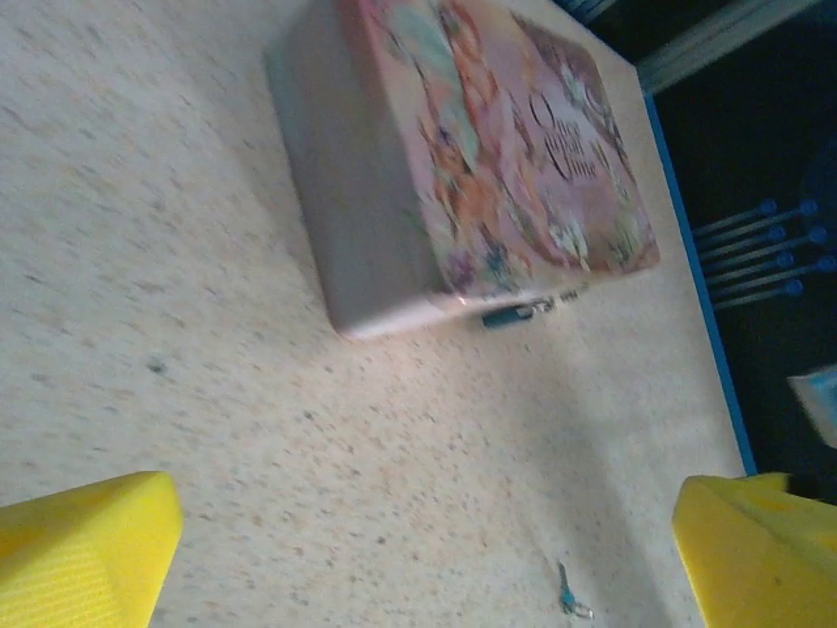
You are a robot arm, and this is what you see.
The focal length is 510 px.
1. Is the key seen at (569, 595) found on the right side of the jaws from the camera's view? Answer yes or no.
Yes
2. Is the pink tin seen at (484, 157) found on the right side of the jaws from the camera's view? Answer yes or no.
Yes
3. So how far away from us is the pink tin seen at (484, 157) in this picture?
The pink tin seen at (484, 157) appears at a camera distance of 25.4 cm.
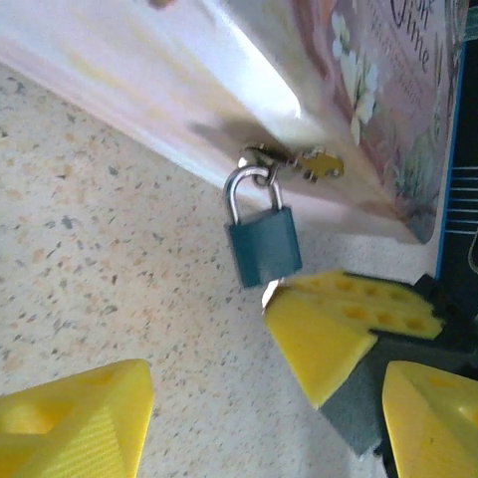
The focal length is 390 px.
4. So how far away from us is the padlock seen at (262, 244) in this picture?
The padlock seen at (262, 244) appears at a camera distance of 13.3 cm.
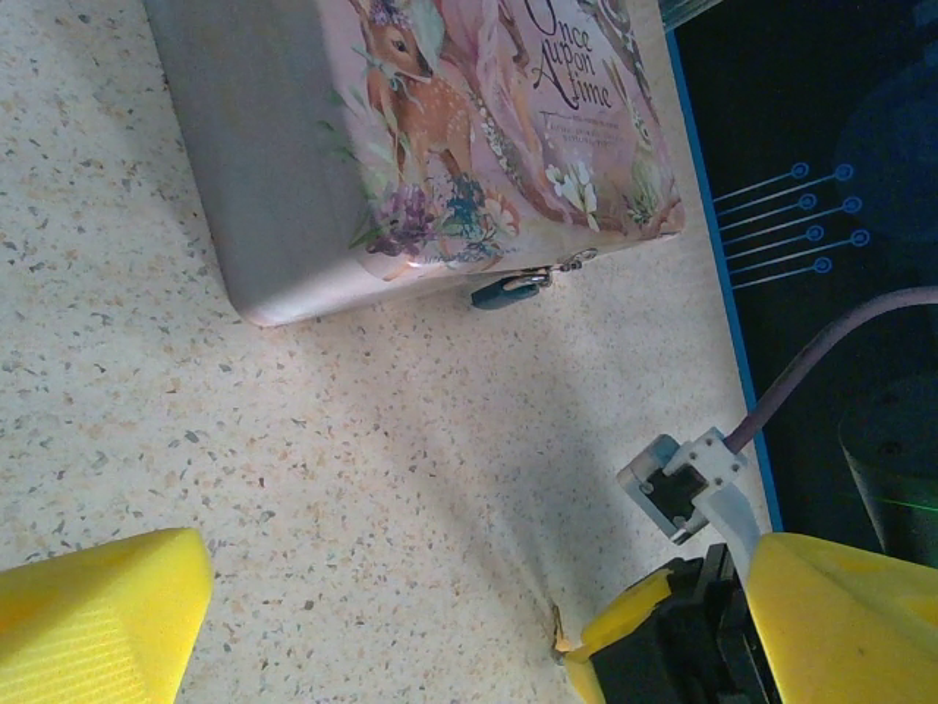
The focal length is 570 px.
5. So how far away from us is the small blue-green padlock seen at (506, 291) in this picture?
The small blue-green padlock seen at (506, 291) appears at a camera distance of 26.7 cm.
